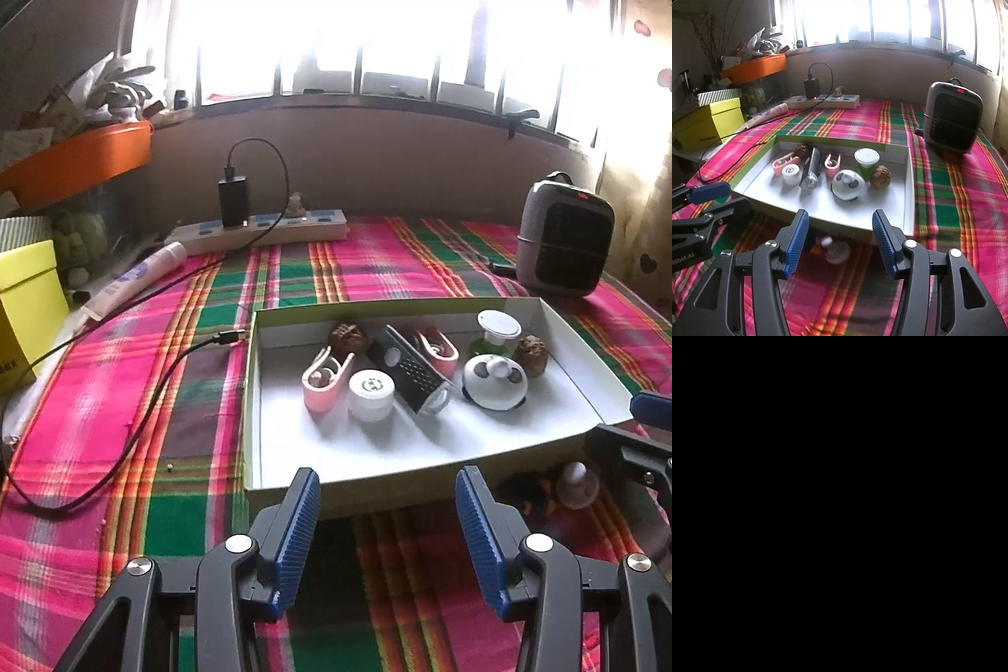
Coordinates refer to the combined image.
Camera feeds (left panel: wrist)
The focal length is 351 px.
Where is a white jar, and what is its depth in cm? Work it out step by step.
Position in the image: (370, 392)
Edge pixels: (369, 423), (372, 369)
Size in the image = √((372 - 369)² + (423 - 369)²) = 54 px
True size ≈ 3.3 cm
Distance = focal length × true size / size in the image = 351 × 3.3 / 54 = 21.4 cm
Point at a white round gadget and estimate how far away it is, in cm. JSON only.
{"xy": [495, 377], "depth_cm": 22.7}
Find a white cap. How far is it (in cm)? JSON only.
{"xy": [495, 329], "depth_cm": 24.4}
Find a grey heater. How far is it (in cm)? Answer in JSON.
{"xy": [563, 233], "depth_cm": 32.7}
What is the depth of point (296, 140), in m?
0.470
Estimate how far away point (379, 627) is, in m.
0.128
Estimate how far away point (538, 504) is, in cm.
16.4
